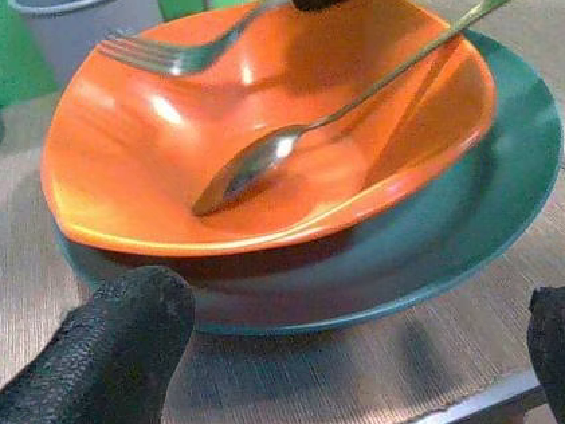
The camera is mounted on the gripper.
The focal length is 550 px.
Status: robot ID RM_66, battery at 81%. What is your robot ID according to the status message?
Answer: My robot ID is RM_66.
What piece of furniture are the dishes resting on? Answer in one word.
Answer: Table
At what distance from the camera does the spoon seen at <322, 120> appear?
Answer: Approx. 25.8cm.
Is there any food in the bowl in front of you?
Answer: No, there isn't any food in the bowl.
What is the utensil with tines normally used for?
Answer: Picking up and eating food
